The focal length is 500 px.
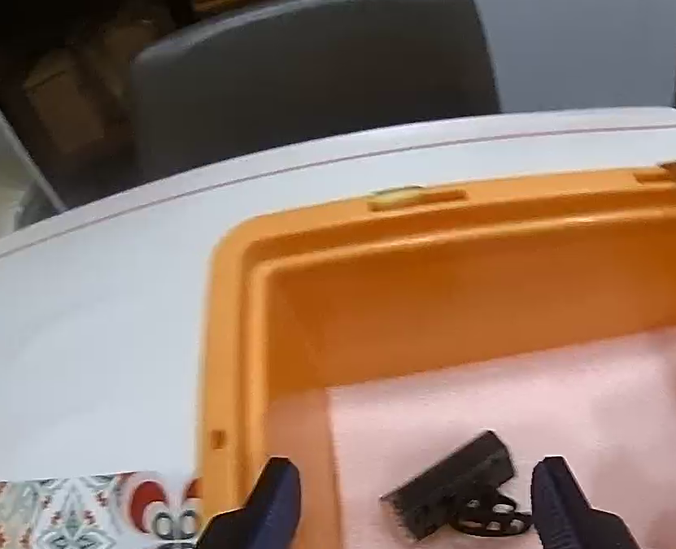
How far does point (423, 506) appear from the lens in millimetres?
223

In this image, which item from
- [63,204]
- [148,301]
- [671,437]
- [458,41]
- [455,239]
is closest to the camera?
[455,239]

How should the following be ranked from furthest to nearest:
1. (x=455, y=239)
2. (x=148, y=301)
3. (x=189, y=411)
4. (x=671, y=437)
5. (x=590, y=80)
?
(x=590, y=80), (x=148, y=301), (x=189, y=411), (x=671, y=437), (x=455, y=239)

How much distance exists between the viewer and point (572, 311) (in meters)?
0.25

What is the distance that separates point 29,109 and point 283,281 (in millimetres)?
991

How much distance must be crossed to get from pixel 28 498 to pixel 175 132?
0.37 metres

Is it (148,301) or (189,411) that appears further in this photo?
(148,301)

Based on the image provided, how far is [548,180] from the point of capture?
0.651 feet

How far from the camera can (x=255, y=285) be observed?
0.682ft

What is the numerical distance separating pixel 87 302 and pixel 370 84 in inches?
13.40

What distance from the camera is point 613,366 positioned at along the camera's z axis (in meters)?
0.27

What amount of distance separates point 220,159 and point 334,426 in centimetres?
33.1

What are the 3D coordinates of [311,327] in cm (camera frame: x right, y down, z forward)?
(-1.3, 2.6, 24.9)

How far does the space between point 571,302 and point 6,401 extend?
0.45m

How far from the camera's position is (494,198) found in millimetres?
198

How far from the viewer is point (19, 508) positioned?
0.30 metres

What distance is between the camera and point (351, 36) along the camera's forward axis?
1.508 ft

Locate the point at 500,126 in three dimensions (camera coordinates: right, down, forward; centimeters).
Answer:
(15.0, -14.5, 44.6)

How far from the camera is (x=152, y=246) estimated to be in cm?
43.4

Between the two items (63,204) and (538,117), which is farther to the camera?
(63,204)

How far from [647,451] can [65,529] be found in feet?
1.30

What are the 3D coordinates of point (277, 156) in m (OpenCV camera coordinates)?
(-0.059, -0.113, 0.469)
